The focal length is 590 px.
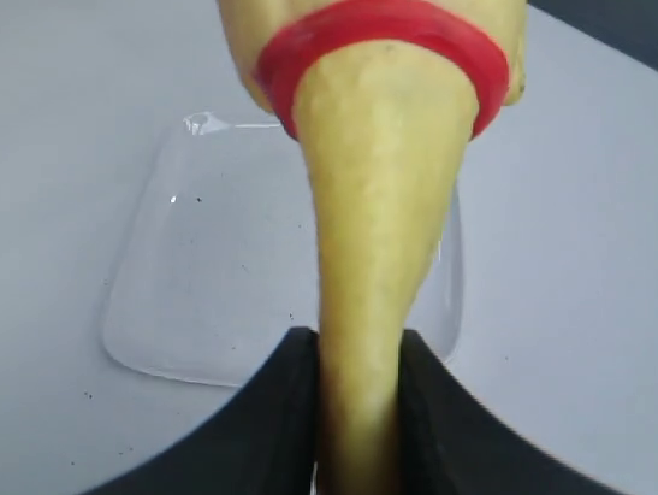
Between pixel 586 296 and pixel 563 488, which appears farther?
pixel 586 296

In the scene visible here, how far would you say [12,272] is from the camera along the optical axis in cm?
42.4

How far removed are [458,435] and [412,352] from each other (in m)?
0.028

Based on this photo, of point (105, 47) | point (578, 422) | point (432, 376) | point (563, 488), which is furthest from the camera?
point (105, 47)

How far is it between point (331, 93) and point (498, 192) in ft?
1.159

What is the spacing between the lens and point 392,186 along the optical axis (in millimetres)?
108

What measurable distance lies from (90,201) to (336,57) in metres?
0.397

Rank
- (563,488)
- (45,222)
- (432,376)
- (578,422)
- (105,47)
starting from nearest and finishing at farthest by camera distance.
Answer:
(563,488) → (432,376) → (578,422) → (45,222) → (105,47)

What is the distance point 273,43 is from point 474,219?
33.1cm

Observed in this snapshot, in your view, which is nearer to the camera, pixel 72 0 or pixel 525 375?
pixel 525 375

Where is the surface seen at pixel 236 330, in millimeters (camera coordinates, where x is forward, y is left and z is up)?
(386, 60, -54)

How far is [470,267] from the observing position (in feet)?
1.326

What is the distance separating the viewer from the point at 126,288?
413mm

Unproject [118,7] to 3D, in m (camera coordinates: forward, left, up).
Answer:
(0.605, 0.212, 0.242)

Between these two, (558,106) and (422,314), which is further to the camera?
(558,106)

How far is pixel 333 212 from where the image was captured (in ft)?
0.357

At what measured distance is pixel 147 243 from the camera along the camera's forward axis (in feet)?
1.425

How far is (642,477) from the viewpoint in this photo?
32.8 centimetres

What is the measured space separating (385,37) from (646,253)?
0.363 meters

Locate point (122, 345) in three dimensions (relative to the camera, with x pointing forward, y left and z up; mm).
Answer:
(387, 132, -62)

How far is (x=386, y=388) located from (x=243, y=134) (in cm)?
40.9

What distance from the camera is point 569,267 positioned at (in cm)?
40.4

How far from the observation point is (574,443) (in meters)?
0.341
